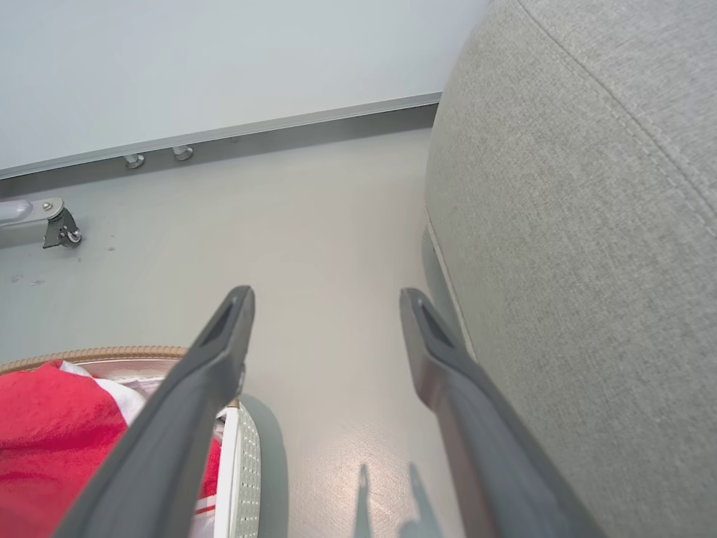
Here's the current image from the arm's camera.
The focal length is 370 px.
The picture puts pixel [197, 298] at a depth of 51.4 centimetres.
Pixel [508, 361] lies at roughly 25.4 centimetres from the camera.
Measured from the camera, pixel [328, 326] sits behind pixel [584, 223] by 29.5 centimetres.
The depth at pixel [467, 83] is 28.7 centimetres.
